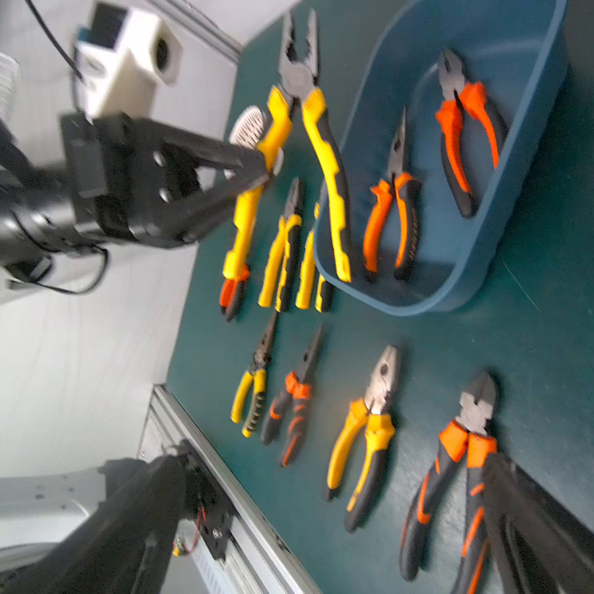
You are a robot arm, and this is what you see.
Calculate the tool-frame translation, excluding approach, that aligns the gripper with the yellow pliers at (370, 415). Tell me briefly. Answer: Go 41 millimeters to the right and 143 millimeters down.
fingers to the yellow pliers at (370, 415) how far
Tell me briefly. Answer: Roughly 220 millimeters.
